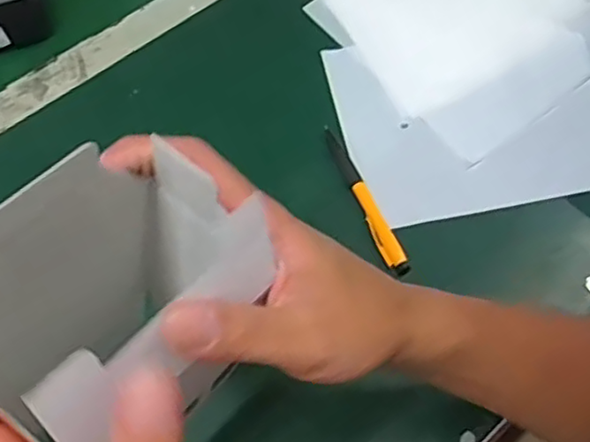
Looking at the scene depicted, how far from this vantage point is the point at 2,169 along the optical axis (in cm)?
49.5

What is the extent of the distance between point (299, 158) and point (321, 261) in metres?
0.240

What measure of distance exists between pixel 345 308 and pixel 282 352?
0.034 metres

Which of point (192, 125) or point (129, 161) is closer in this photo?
point (129, 161)

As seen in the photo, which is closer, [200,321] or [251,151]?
[200,321]

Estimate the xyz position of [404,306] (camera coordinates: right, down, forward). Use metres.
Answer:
(0.044, 0.034, 0.261)

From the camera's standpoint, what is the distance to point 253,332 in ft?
0.701

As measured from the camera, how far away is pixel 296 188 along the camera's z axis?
47.7 centimetres

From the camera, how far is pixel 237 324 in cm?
21.1

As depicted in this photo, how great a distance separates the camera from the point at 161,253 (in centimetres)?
25.2

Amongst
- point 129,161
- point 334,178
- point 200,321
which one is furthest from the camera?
point 334,178

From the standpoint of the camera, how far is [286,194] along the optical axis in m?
0.479

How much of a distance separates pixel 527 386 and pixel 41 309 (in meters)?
0.223

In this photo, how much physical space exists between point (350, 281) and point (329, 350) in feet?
0.108

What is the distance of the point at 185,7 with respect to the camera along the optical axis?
552 mm

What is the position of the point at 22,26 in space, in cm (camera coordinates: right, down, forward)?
(-22.0, -15.7, 53.8)

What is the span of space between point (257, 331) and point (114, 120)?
0.342m

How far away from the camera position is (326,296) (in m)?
0.239

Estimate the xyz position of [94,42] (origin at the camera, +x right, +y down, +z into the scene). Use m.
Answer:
(-0.164, -0.146, 0.545)

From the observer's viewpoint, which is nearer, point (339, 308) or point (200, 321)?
point (200, 321)

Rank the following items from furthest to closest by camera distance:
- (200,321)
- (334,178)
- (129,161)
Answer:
(334,178) → (129,161) → (200,321)

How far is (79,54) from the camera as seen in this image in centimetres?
53.9

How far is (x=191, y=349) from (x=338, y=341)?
0.058 metres
